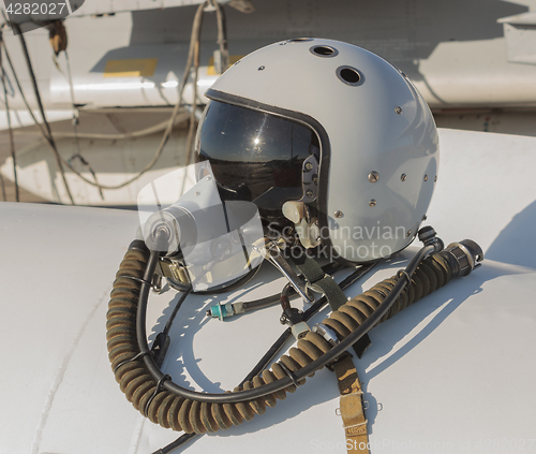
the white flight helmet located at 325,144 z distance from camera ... 744 millimetres
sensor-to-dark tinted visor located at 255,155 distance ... 756 millimetres
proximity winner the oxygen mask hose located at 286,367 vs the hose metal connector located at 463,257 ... the oxygen mask hose
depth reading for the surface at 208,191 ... 780 millimetres
